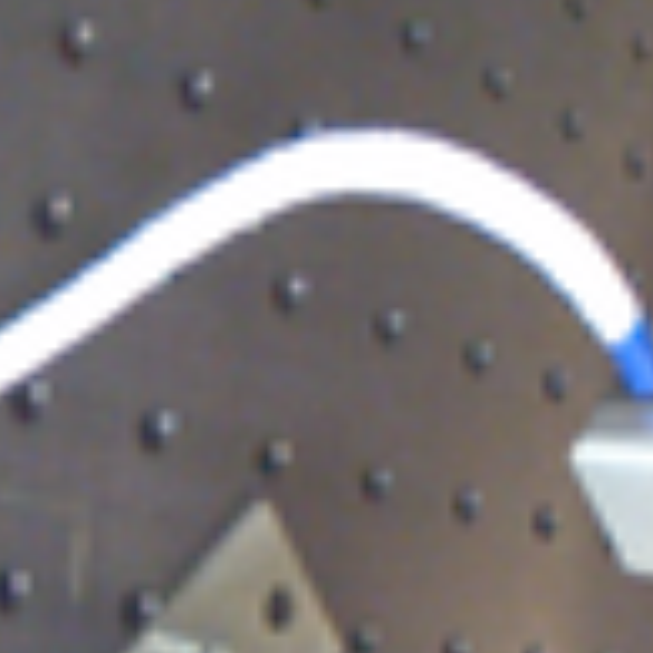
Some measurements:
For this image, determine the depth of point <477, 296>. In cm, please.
23.8
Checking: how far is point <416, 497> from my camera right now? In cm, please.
22.5
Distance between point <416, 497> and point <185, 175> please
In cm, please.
7.2
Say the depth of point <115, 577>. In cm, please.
18.7
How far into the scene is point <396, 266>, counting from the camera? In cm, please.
22.6
